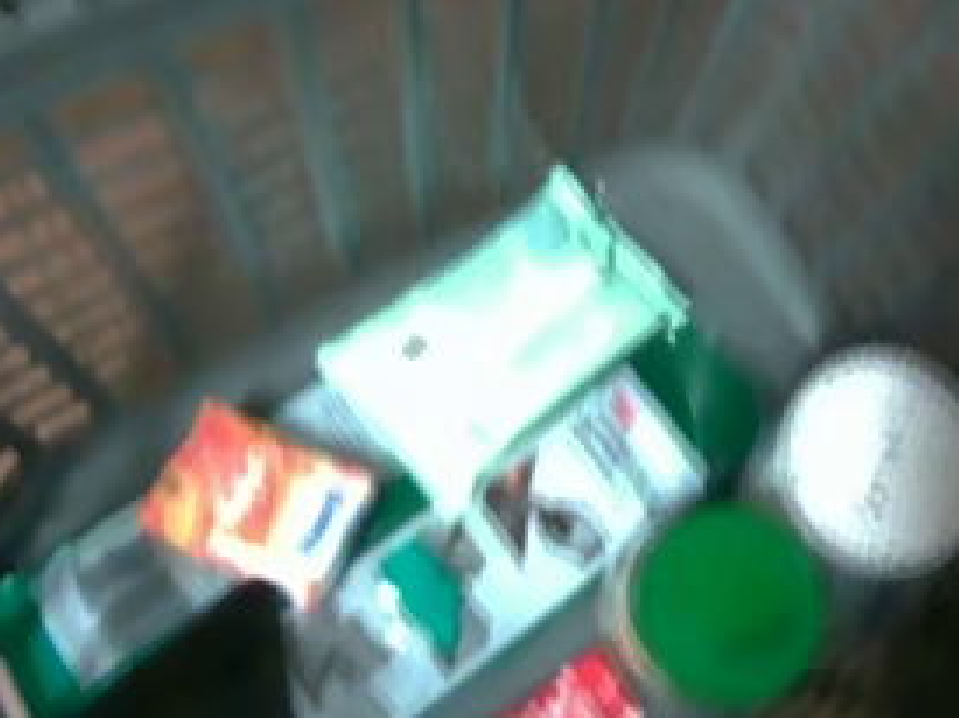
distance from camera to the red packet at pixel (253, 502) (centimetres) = 42.3
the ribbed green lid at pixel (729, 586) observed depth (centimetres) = 39.2
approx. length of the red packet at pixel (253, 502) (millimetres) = 73
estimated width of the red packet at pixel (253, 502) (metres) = 0.050
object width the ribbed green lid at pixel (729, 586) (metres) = 0.066
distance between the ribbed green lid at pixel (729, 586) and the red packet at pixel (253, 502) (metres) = 0.178
